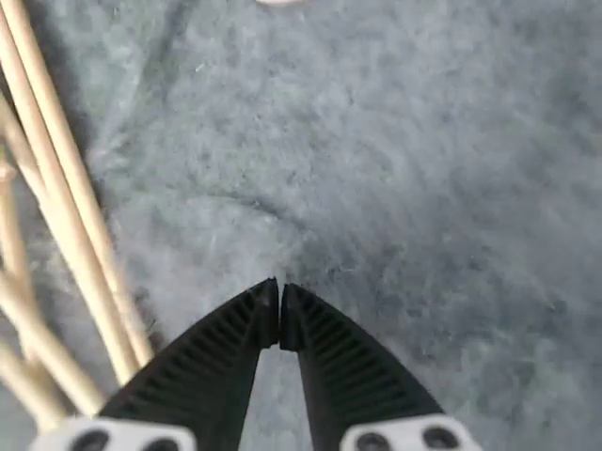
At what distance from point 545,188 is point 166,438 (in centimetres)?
11.7

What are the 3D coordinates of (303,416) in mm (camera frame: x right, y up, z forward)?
(-2, -59, 131)

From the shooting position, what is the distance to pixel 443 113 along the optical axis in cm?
12.5

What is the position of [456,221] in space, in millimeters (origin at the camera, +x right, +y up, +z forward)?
(44, 1, 127)

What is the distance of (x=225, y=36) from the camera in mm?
128

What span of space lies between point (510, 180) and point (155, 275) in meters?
0.11

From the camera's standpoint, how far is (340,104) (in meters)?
0.13

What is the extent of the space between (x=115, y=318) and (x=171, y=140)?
0.189 feet

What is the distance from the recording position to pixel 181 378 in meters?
0.09

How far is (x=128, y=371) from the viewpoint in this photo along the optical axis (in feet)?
0.43

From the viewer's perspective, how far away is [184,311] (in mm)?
131

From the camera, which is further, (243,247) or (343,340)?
(243,247)

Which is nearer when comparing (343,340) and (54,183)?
(343,340)

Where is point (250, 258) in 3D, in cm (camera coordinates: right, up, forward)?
(-1.8, -1.0, 12.8)

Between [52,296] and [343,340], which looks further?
[52,296]

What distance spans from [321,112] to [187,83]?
4.2 cm

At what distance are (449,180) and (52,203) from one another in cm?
11.9

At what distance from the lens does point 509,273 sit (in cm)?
12.6

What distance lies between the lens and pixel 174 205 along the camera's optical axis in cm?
12.9

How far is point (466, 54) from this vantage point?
0.407 ft
